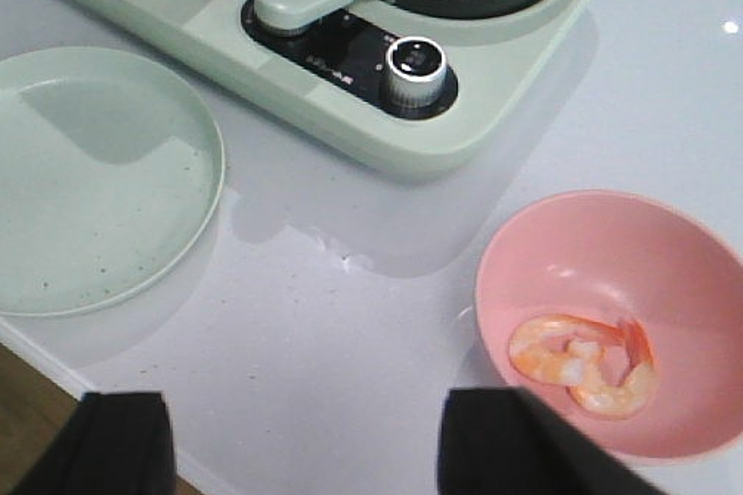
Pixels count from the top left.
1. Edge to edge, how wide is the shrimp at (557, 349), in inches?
1.7
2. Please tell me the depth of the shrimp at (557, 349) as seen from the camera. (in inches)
14.6
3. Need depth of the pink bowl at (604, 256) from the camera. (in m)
0.382
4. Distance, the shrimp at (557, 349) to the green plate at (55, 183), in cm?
29.3
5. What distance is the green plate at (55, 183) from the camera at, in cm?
42.8
